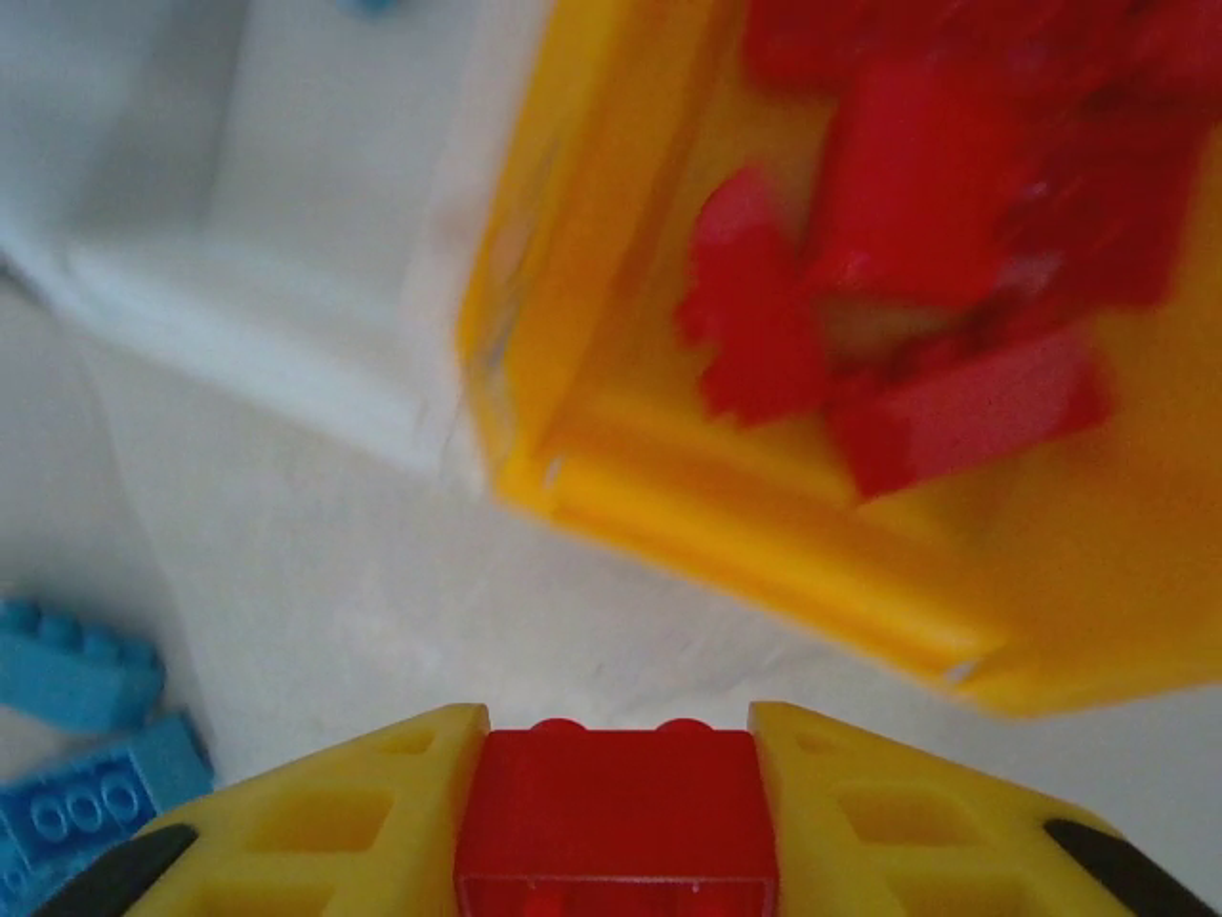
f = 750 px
Can you tell whether the red lego @ (974, 396) is broader than 6.1 centimeters? No.
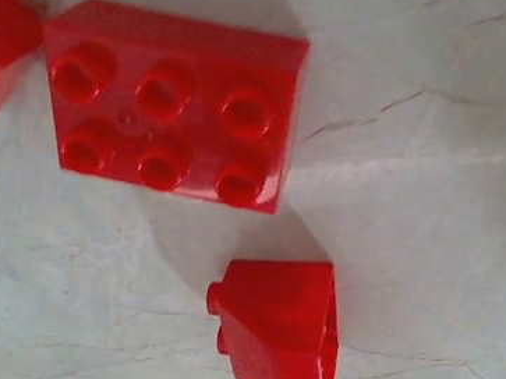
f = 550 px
Can you tell whether the red studded plastic brick @ (170, 103) is broader than 2.3 centimeters? Yes.
